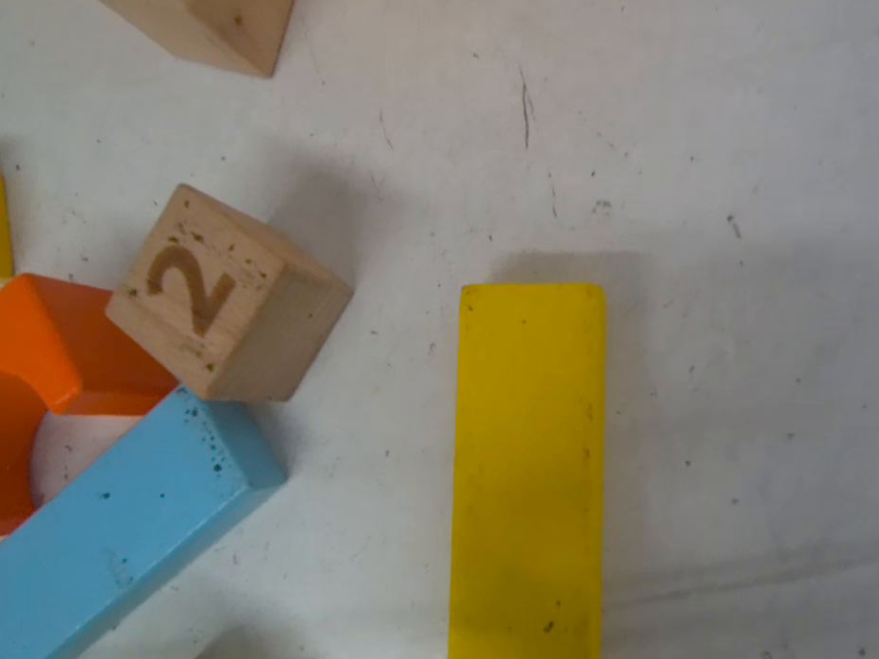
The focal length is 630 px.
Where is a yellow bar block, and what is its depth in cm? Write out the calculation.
Pixel: (524, 655)
Edge pixels: (452, 533), (600, 537)
Apparent size = sqrt((600 - 452)^2 + (537 - 533)^2) = 148 px
Real size ≈ 3.0 cm
Depth = focal length * real size / apparent size = 630 * 3.0 / 148 = 12.8 cm
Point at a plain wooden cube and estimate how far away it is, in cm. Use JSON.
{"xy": [228, 301], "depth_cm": 12.4}
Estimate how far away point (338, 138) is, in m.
0.155
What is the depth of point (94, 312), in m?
0.147
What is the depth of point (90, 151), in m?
0.169
